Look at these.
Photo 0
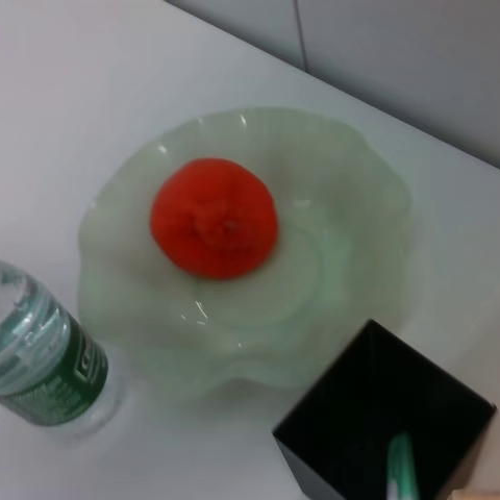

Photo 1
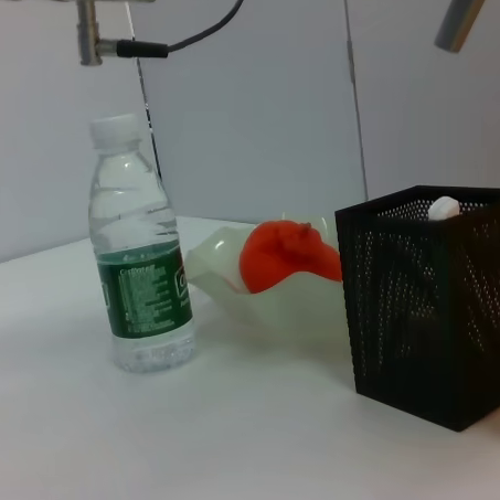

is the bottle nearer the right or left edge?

left

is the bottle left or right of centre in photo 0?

left

